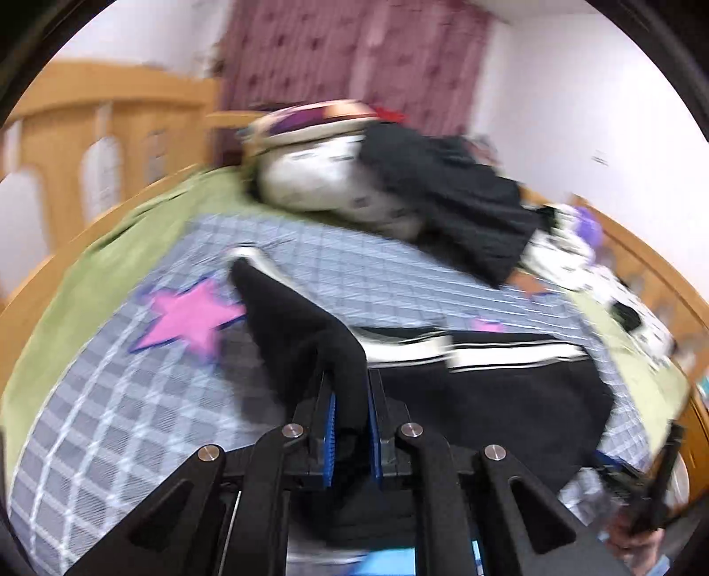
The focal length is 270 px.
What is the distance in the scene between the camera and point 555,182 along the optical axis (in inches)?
53.07

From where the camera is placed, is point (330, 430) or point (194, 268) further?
point (194, 268)

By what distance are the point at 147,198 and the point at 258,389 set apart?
2.089ft

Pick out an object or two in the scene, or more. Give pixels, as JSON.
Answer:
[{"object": "pants", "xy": [309, 336]}]

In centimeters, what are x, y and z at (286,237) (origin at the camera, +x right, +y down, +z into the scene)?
(-12.4, -13.6, 50.6)

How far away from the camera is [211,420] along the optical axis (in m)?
0.208

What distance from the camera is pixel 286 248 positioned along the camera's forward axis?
0.487 meters

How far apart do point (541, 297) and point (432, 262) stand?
33.4cm

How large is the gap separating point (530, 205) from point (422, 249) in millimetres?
978

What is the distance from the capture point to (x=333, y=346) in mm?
124

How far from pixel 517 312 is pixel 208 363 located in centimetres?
56.6

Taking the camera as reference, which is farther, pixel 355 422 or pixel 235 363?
pixel 235 363

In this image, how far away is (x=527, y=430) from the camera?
0.834 feet

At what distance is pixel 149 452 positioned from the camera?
0.159 meters

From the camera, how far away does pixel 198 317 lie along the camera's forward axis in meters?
0.307

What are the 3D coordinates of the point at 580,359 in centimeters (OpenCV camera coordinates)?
(41.3, 9.3, 35.4)

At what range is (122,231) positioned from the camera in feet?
1.345
